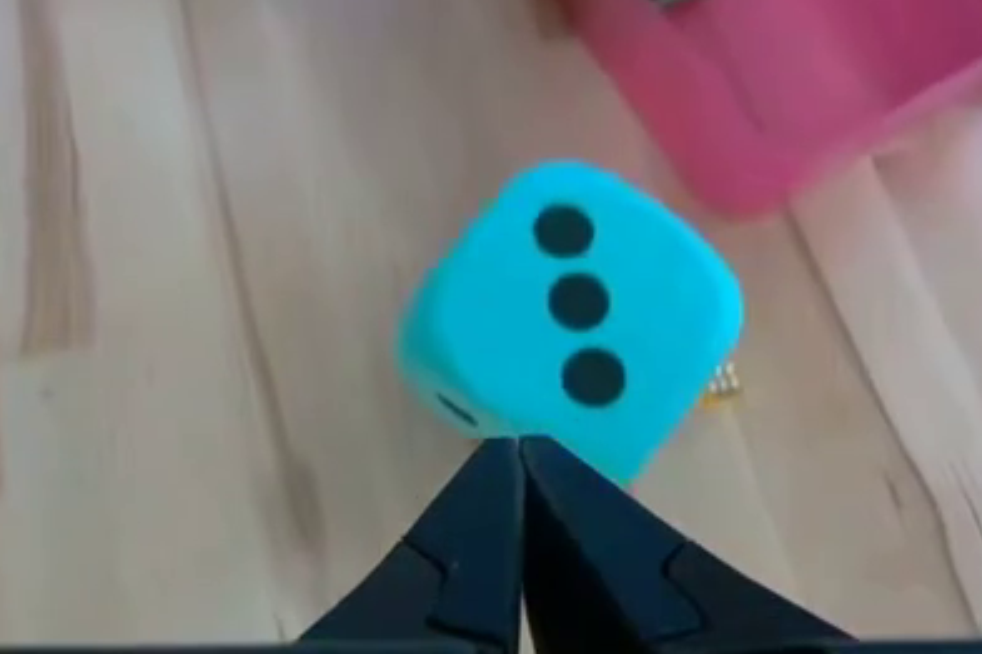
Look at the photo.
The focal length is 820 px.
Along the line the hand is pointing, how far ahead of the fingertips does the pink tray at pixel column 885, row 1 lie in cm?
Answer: Roughly 27.5cm.
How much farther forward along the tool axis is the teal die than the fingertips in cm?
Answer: 11.7cm forward.
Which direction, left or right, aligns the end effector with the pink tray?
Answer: Right!
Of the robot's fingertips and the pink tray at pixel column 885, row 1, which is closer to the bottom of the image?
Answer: The robot's fingertips are nearer the bottom of the image than the pink tray at pixel column 885, row 1.
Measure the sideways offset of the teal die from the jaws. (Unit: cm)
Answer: Probably 2.2cm to the right.
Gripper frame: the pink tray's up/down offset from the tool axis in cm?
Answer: The pink tray is 7.0cm up.
